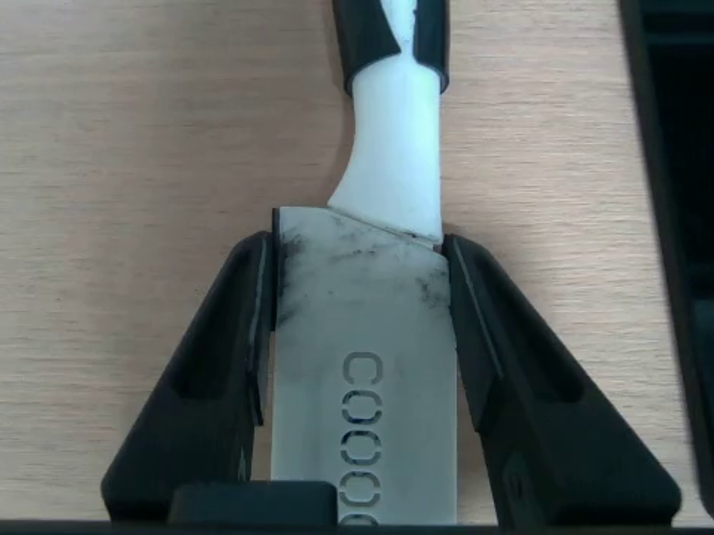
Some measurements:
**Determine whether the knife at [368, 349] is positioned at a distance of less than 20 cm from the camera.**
Yes.

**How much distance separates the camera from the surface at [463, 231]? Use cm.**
13 cm.

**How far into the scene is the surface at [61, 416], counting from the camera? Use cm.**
11 cm.

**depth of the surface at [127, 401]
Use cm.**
11 cm.

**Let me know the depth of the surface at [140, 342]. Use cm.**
12 cm.

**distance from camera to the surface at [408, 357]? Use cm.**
11 cm.

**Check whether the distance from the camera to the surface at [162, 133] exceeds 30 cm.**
No.

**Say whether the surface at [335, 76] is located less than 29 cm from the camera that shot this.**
Yes.

